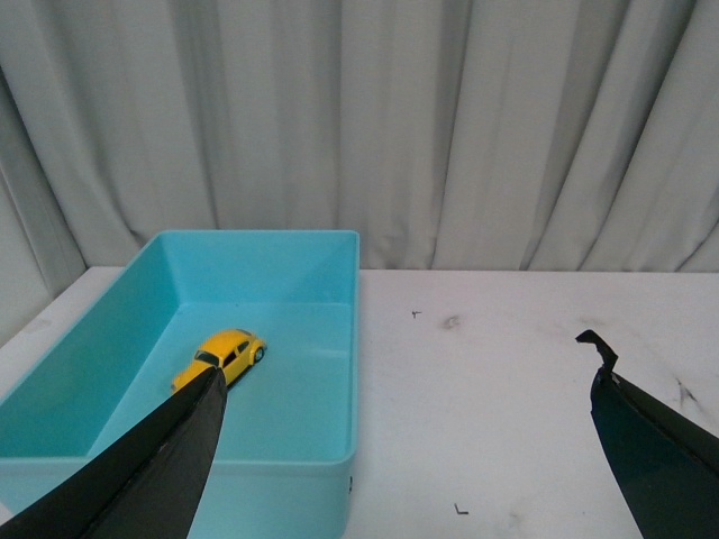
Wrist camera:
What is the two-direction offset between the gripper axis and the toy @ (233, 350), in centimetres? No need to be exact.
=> Left 13 centimetres / down 21 centimetres.
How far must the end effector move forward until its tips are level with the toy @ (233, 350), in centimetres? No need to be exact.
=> 26 centimetres.
